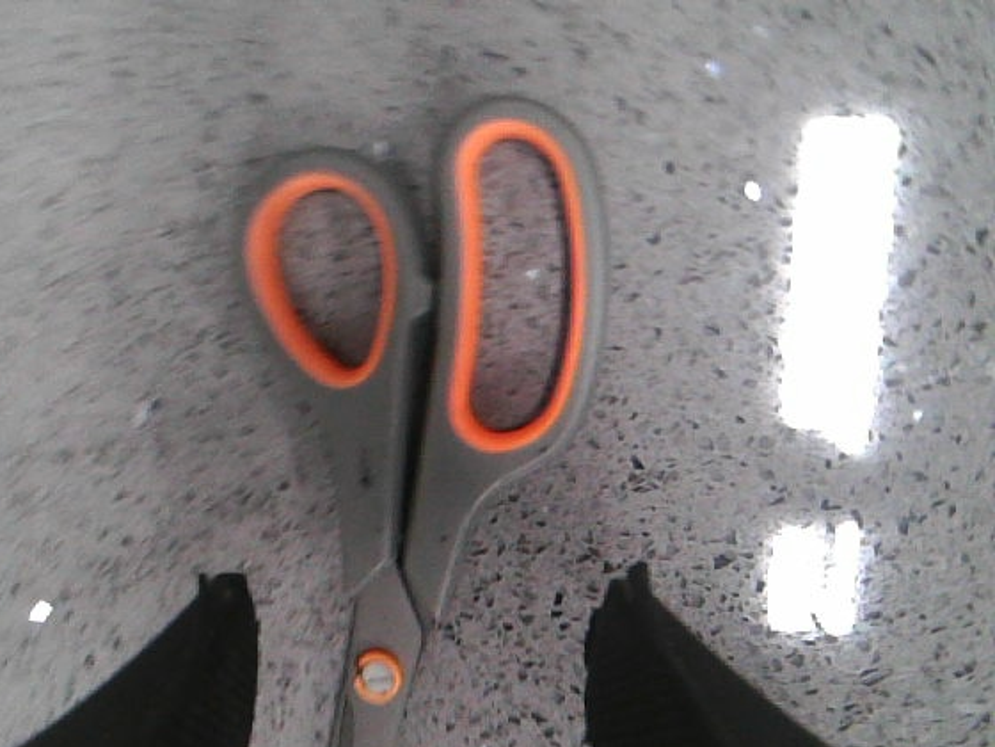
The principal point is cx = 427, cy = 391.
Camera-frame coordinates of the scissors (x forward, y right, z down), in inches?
(7.2, -0.1, 0.5)
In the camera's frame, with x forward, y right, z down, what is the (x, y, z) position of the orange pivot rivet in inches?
(7.4, -0.4, 2.3)
